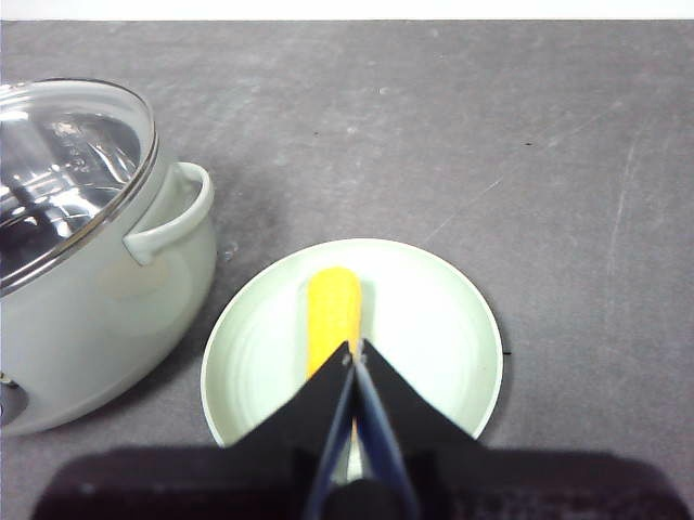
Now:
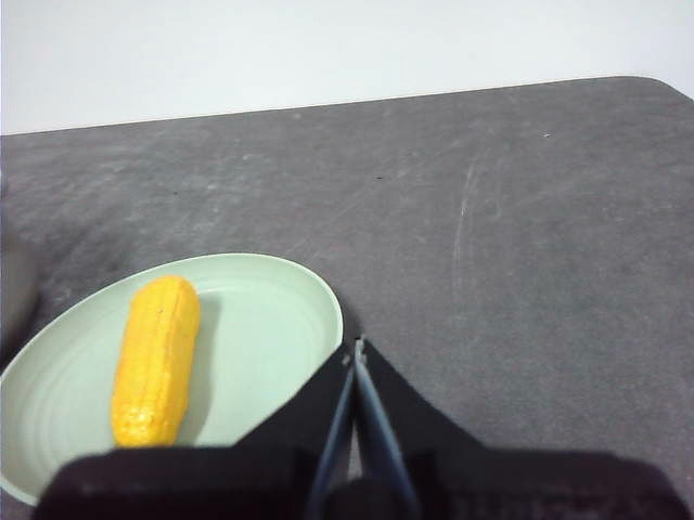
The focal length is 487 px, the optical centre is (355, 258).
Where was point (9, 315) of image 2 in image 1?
[205, 286]
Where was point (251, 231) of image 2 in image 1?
[395, 198]
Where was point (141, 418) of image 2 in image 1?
hidden
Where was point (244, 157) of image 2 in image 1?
[381, 91]
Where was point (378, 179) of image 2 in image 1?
[528, 146]
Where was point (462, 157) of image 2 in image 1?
[624, 128]
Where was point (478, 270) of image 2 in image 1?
[632, 293]
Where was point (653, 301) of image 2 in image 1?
out of view
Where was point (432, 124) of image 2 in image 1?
[590, 68]
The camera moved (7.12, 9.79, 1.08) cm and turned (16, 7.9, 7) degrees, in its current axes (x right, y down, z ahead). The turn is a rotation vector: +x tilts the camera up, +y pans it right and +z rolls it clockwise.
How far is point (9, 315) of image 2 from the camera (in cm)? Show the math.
Same point in image 1: (205, 286)
Lens distortion: small
Corrected for the turn = (205, 286) rotated by (-16, -7.9, -7) degrees = (129, 460)
Disparity in y = 460 - 315 = 145 px
Pixels from centre = 460 - 258 = 202 px
Depth = (focal length × move down - pixels from centre × move ahead) / disparity = (487 × 9.79 - 202 × 1.08) / 145 = (4767.73 - 218.16) / 145 = 4549.57 / 145 = 31.4 cm
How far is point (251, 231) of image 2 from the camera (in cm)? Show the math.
Same point in image 1: (395, 198)
Lens distortion: small
Corrected for the turn = (395, 198) rotated by (-16, -7.9, -7) degrees = (328, 334)
Disparity in y = 334 - 231 = 103 px
Pixels from centre = 334 - 258 = 76 px
Depth = (focal length × move down - pixels from centre × move ahead) / disparity = (487 × 9.79 - 76 × 1.08) / 103 = (4767.73 - 82.08) / 103 = 4685.65 / 103 = 45.5 cm
